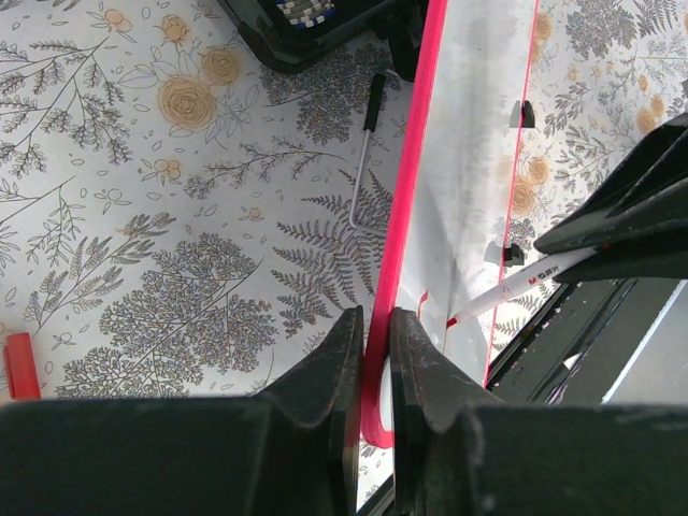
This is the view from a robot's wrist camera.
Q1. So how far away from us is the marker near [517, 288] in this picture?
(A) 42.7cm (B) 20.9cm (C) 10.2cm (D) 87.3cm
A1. B

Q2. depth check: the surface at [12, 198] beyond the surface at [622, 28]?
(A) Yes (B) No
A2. B

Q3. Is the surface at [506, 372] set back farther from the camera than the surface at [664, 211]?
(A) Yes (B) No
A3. A

